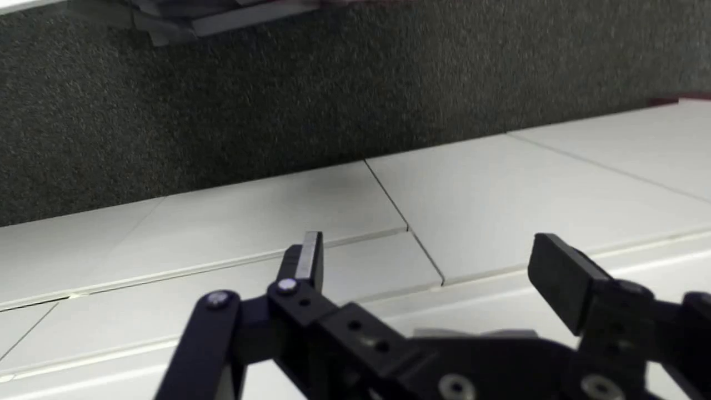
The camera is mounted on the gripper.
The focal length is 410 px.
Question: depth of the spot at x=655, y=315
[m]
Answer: 0.12 meters

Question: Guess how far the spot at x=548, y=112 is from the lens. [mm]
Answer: 1411 millimeters

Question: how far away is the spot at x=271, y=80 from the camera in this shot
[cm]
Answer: 136 centimeters

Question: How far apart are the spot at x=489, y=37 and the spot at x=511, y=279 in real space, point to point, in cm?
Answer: 98 centimeters

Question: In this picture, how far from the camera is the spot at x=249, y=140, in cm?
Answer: 143 centimeters

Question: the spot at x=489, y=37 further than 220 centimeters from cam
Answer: No

